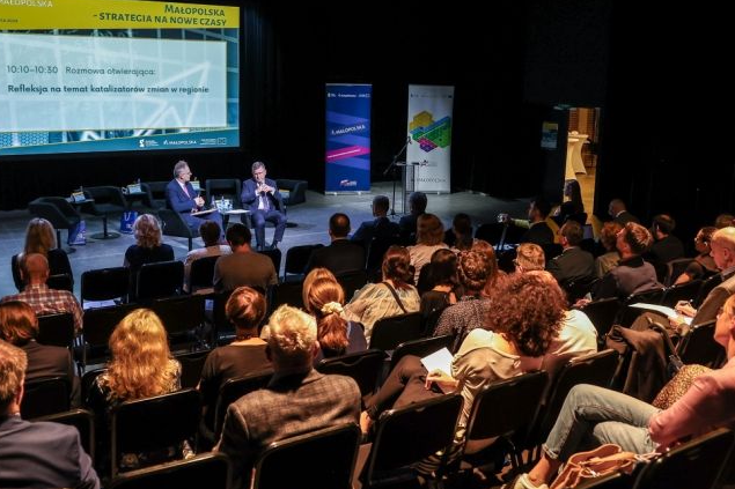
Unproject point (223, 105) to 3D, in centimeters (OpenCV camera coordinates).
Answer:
(-248, -240, 1438)

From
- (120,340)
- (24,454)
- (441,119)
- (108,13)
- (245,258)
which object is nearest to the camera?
(24,454)

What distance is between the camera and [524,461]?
15.2 feet

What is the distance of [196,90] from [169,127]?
0.77 metres

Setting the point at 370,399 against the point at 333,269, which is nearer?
the point at 370,399

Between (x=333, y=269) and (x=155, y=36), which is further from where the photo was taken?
(x=155, y=36)

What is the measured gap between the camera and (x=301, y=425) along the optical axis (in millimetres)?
3106

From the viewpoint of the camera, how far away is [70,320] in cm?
522

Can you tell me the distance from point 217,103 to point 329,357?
10.6m

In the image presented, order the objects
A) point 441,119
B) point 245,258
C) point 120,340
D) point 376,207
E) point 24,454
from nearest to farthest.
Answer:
point 24,454
point 120,340
point 245,258
point 376,207
point 441,119

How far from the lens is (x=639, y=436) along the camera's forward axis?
343cm

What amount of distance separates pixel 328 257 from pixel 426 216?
1.00 m

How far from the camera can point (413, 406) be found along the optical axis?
3236mm

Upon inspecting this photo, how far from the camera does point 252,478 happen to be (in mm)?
3111

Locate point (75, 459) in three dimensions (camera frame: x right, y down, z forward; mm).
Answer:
(-982, 725, 2788)

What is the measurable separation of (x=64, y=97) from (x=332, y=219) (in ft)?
23.6

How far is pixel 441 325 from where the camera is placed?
4.66 metres

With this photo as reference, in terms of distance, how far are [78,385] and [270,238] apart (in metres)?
7.39

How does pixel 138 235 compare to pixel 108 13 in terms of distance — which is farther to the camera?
pixel 108 13

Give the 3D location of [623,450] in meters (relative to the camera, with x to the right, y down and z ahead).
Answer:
(1.07, 0.86, 3.45)

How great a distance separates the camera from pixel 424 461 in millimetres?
3630

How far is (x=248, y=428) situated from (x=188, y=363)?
143cm

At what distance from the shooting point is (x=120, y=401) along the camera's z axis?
357cm
